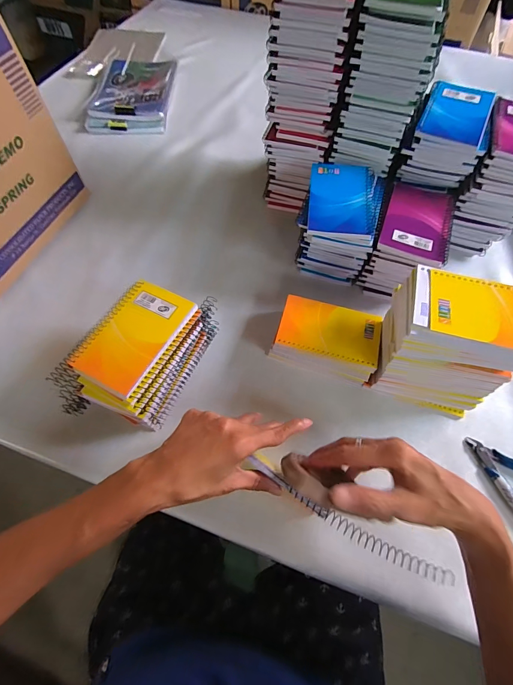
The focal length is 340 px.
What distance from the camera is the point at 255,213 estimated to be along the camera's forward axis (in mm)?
598

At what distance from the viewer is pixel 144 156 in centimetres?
68.7

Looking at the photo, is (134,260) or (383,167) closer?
(383,167)

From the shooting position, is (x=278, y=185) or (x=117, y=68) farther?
(x=117, y=68)

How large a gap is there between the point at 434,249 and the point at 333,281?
155 mm

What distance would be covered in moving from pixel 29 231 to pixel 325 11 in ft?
1.582

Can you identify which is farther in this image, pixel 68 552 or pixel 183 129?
pixel 183 129

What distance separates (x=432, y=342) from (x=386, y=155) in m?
0.300

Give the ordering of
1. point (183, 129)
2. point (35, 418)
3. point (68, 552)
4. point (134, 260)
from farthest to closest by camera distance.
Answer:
point (183, 129) > point (134, 260) > point (35, 418) > point (68, 552)

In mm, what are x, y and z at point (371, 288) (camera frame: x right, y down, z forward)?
(181, -84, 527)

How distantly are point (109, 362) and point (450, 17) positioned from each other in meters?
1.222

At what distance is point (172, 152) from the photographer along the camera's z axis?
2.254 feet

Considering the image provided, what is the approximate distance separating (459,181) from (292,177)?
24.9cm

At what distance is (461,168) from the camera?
459 millimetres

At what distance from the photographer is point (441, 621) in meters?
0.330

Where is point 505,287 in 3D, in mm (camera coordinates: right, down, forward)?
(265, -58, 357)

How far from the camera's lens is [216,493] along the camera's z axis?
11.71 inches

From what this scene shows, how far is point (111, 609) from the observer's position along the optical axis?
465 mm

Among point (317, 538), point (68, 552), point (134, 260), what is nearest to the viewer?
point (68, 552)

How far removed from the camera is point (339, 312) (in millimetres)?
455

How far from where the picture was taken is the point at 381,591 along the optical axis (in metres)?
0.344

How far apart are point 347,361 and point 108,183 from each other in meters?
0.569

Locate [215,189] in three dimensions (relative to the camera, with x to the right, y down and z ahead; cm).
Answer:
(-7.6, -28.2, 61.9)
